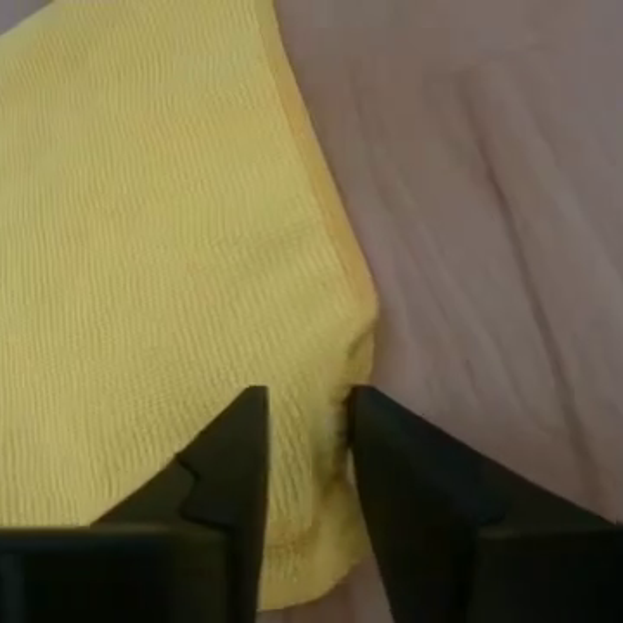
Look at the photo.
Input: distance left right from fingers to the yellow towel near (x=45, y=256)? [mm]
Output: 76 millimeters to the left.
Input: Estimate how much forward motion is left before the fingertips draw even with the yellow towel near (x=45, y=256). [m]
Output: 0.069 meters.
